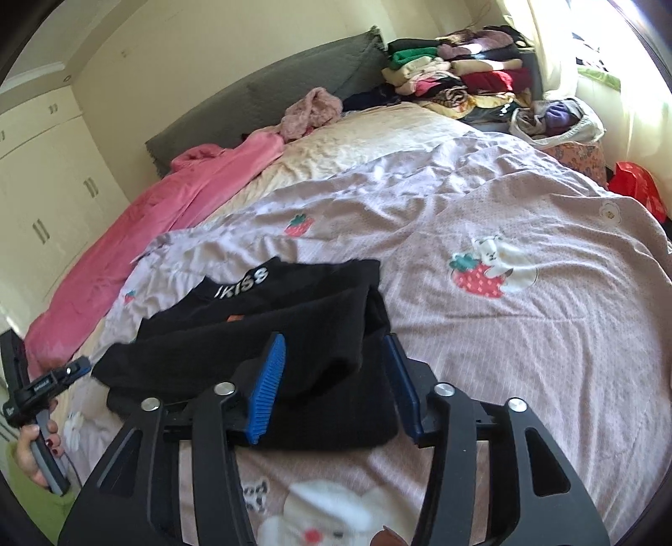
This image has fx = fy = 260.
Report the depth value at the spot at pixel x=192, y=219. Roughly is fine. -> 0.81 m
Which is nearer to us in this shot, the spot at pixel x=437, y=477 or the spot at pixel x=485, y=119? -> The spot at pixel x=437, y=477
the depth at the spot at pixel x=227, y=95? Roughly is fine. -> 1.55 m
